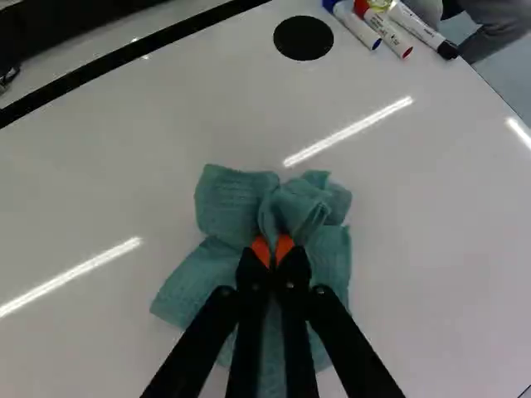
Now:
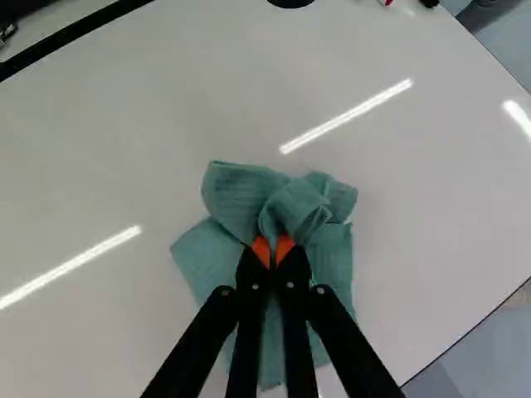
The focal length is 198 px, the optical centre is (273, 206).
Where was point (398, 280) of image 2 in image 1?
[421, 371]
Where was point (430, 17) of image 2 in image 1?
[446, 67]
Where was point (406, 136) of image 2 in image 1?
[426, 204]
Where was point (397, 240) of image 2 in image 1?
[419, 325]
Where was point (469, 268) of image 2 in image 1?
[493, 355]
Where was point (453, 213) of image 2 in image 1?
[478, 293]
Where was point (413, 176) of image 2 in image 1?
[435, 250]
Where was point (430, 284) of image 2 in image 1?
[453, 375]
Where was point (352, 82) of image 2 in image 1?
[368, 142]
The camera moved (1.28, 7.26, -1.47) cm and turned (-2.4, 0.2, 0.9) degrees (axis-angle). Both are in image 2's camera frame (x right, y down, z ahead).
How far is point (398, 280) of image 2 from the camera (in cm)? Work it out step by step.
In image 1: (421, 371)
Lens distortion: too large to triangulate
Depth ~ 21.0 cm
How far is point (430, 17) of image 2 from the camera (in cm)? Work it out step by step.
In image 1: (446, 67)
Lens distortion: too large to triangulate
Depth ~ 28.6 cm
